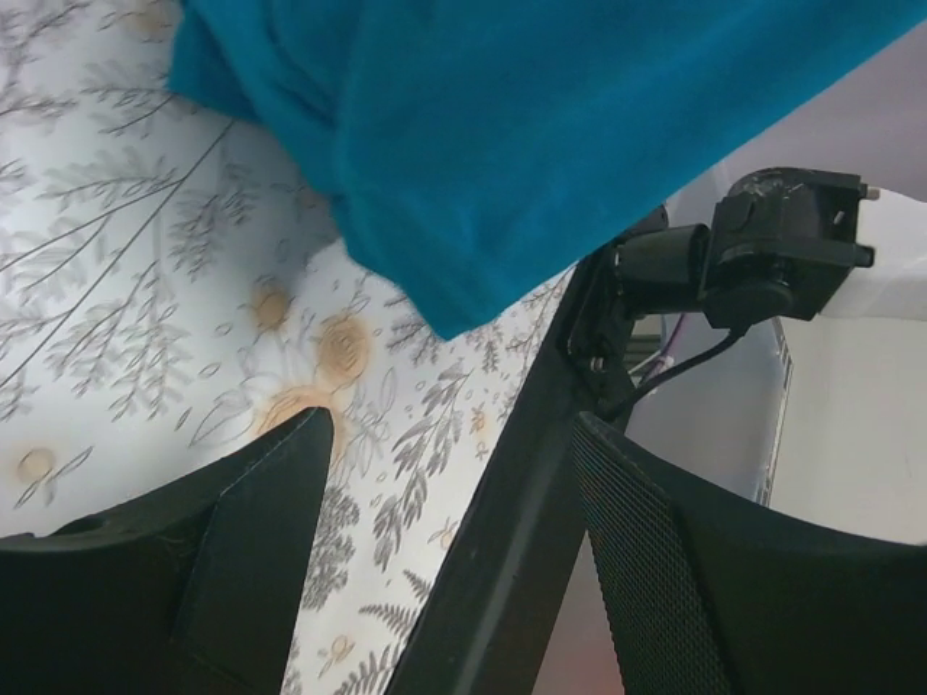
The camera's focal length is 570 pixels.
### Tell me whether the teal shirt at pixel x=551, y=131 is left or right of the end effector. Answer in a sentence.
The lateral correction needed for the teal shirt is to the right.

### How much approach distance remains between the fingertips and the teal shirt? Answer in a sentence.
The remaining forward travel before the fingers are even with the teal shirt is 0.038 m.

